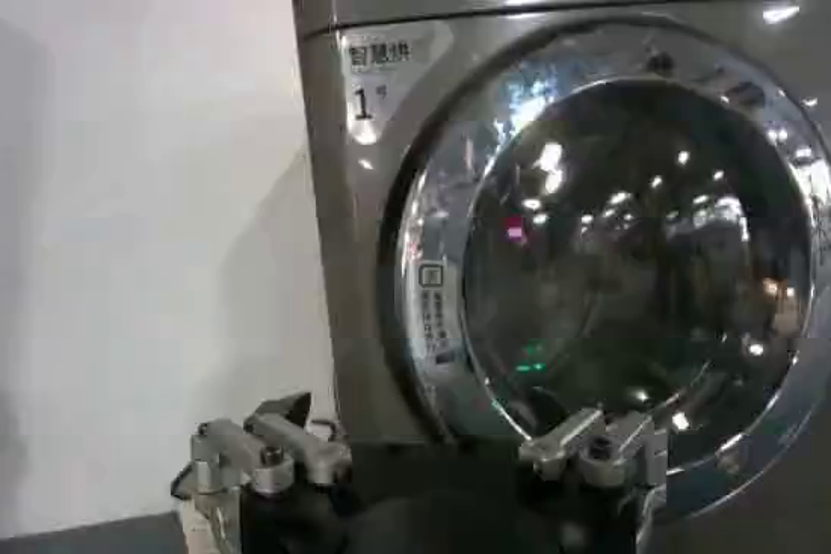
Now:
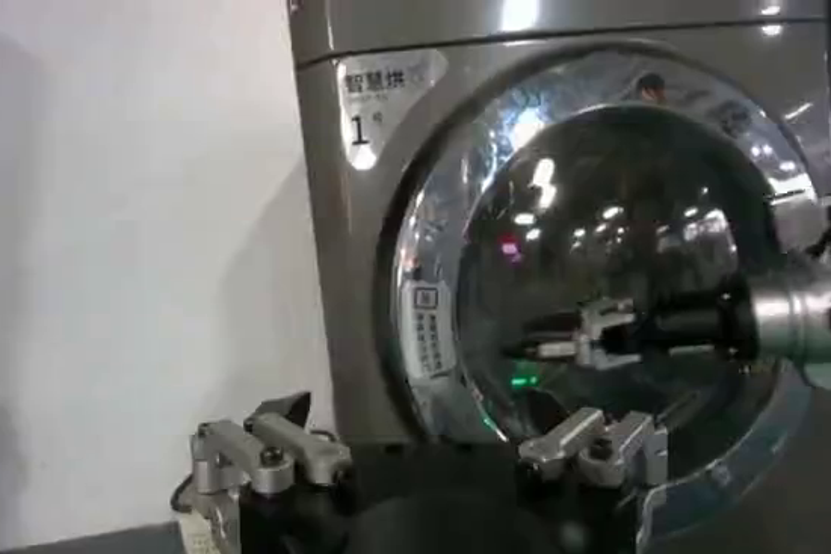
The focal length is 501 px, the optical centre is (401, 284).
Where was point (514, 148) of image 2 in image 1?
[523, 123]
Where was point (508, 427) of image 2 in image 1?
[516, 411]
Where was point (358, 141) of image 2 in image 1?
[362, 115]
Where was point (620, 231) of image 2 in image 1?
[628, 217]
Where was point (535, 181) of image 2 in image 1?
[543, 159]
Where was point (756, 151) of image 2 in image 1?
[773, 135]
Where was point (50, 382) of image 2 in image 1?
[50, 371]
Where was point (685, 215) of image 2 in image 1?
[695, 201]
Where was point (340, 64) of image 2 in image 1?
[344, 36]
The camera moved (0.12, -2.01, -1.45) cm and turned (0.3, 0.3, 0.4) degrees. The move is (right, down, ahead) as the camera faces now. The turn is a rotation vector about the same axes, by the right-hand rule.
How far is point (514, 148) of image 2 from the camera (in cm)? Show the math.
Match in image 1: (523, 123)
Lens distortion: small
Without the rotation = (523, 123) rotated by (-0.3, -0.3, -0.4) degrees = (519, 125)
Disparity in y = 125 − 148 = -23 px
Pixels from centre = 125 − 284 = -159 px
Depth = (focal length × move down − pixels from centre × move ahead) ÷ disparity = (501 × (-2.01) − (-159) × (-1.45)) ÷ (-23) = (-1007.01 − 230.55) ÷ (-23) = -1237.56 ÷ (-23) = 53.8 cm
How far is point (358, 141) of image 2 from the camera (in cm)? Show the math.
Match in image 1: (362, 115)
Lens distortion: small
Without the rotation = (362, 115) rotated by (-0.3, -0.3, -0.4) degrees = (358, 118)
Disparity in y = 118 − 141 = -23 px
Pixels from centre = 118 − 284 = -166 px
Depth = (focal length × move down − pixels from centre × move ahead) ÷ disparity = (501 × (-2.01) − (-166) × (-1.45)) ÷ (-23) = (-1007.01 − 240.7) ÷ (-23) = -1247.71 ÷ (-23) = 54.2 cm
